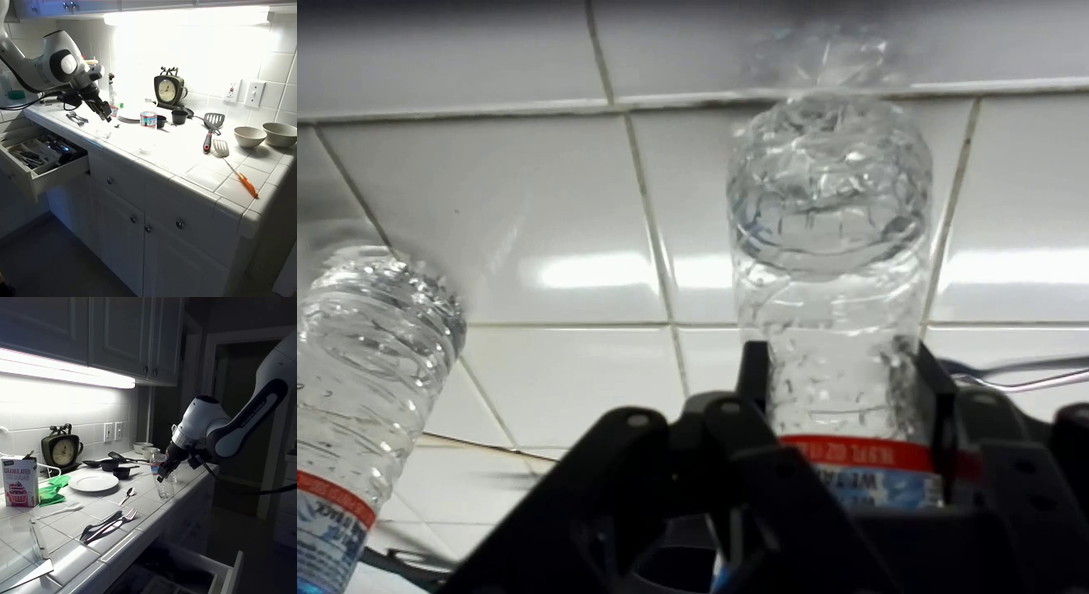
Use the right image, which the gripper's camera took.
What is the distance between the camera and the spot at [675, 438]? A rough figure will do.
Close to 12 cm.
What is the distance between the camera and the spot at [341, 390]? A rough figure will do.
Close to 23 cm.
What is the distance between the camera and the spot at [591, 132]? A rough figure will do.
Close to 21 cm.
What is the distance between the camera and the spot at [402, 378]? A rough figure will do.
Close to 25 cm.
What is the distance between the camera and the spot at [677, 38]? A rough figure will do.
Close to 18 cm.
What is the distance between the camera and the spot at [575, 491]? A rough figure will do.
Close to 10 cm.
